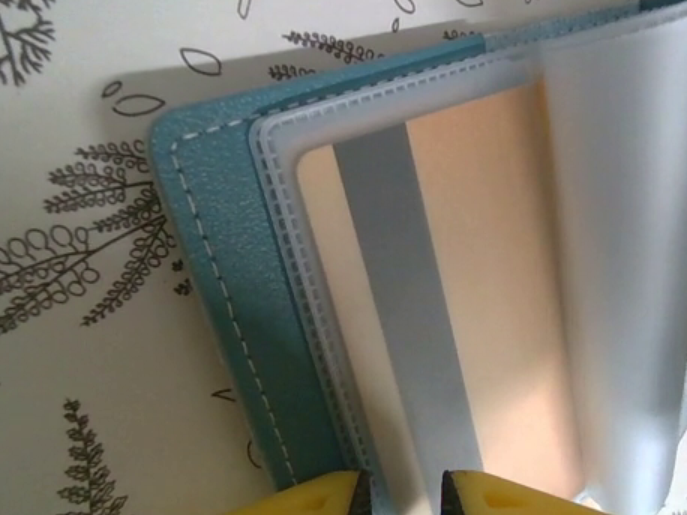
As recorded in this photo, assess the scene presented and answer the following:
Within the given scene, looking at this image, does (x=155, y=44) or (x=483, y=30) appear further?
(x=483, y=30)

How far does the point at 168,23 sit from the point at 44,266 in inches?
1.36

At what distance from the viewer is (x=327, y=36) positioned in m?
0.089

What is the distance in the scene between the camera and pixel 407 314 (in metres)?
0.098

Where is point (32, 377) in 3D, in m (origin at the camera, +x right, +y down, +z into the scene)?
(-0.039, 0.015, 0.077)

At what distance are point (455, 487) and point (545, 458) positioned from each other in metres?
0.052

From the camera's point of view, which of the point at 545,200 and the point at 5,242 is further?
the point at 545,200

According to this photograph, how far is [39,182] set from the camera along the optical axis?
74mm

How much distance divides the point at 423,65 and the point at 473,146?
0.054 feet

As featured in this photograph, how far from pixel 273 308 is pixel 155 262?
0.057ft

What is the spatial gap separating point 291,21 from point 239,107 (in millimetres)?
16

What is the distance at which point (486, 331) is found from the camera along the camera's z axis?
10.8 cm

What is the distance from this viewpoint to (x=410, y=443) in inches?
4.02

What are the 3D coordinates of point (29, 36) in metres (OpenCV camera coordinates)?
(-0.036, -0.025, 0.072)

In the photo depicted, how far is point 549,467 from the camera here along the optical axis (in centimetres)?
12.2

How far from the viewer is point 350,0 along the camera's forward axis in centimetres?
9.0

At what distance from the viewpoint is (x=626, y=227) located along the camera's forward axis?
11.7 centimetres

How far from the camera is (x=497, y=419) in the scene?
0.367 feet

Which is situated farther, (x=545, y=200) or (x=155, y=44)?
(x=545, y=200)

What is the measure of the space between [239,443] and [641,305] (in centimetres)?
8.6

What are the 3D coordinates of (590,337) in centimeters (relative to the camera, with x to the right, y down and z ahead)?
(5.3, 1.7, 12.0)
